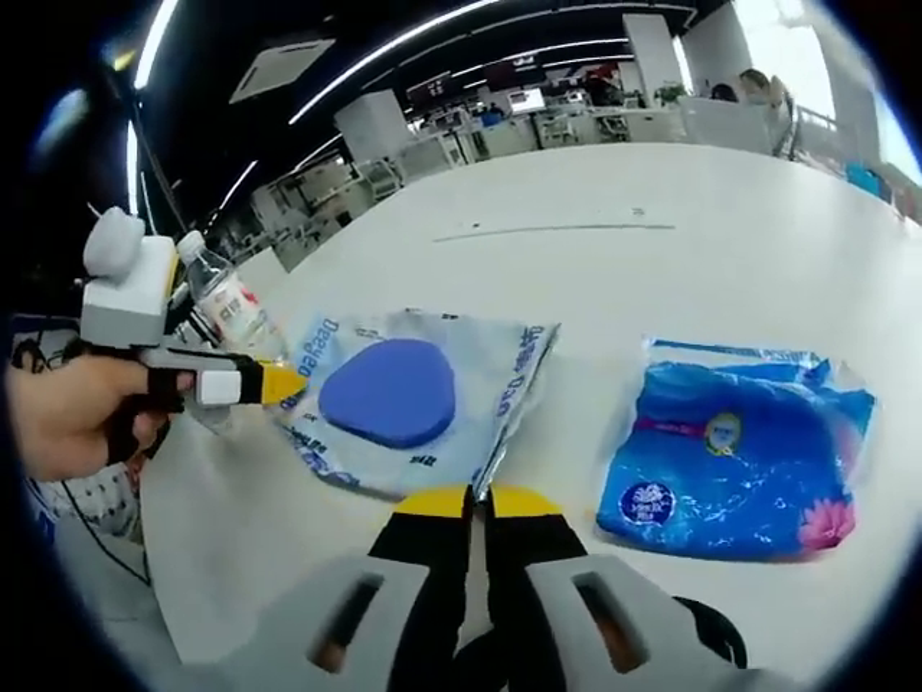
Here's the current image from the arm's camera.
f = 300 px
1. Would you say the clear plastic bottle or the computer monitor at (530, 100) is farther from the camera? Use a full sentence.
From the camera's viewpoint, the farther of the clear plastic bottle and the computer monitor at (530, 100) is the computer monitor.
